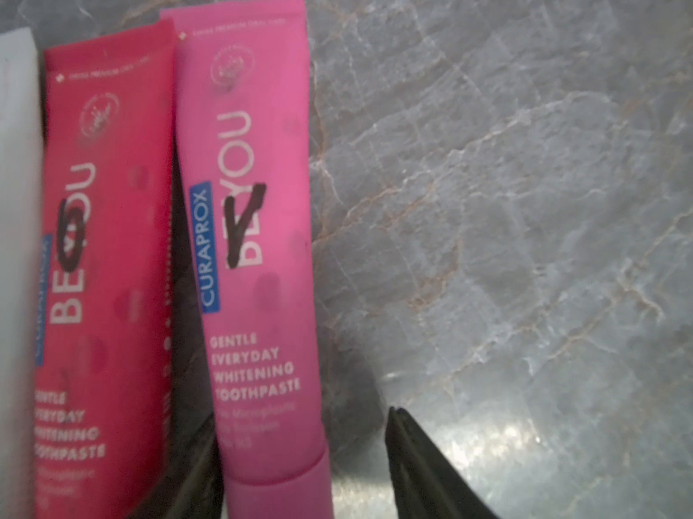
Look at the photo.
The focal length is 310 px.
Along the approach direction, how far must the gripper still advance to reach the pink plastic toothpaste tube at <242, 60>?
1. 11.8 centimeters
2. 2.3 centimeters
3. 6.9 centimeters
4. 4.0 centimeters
4
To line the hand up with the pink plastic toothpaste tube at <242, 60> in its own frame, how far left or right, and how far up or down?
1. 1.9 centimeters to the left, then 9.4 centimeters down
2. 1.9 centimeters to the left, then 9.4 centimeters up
2
